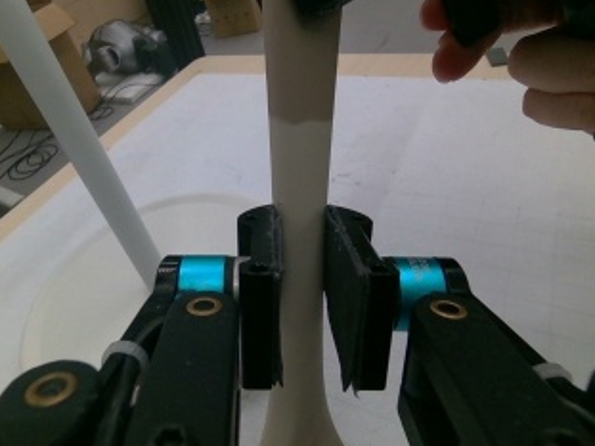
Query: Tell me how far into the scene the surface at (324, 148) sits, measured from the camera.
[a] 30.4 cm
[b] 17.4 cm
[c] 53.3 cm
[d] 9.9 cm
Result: d
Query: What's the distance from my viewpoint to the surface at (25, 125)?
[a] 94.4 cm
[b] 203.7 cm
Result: b
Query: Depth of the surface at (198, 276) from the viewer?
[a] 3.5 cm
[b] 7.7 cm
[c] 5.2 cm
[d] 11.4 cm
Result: b
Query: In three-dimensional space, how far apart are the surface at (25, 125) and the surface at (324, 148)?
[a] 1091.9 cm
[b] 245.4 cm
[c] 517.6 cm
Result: b
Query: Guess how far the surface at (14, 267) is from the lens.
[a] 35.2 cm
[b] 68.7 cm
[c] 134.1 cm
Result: a
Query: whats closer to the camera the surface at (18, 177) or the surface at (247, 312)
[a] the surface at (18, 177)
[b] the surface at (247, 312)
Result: b
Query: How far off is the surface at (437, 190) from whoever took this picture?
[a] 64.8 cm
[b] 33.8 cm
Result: b
